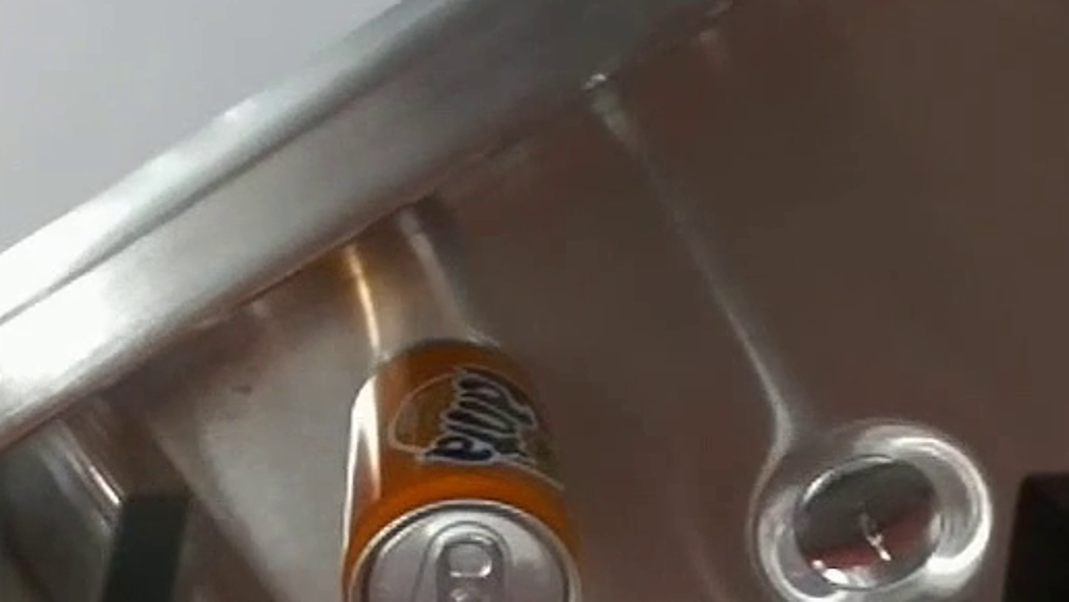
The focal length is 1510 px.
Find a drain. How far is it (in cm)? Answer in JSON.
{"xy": [876, 503], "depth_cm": 45.6}
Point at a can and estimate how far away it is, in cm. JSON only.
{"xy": [461, 544], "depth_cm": 34.5}
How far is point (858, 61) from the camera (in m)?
0.402
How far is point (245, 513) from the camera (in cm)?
44.9
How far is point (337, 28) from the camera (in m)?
0.297
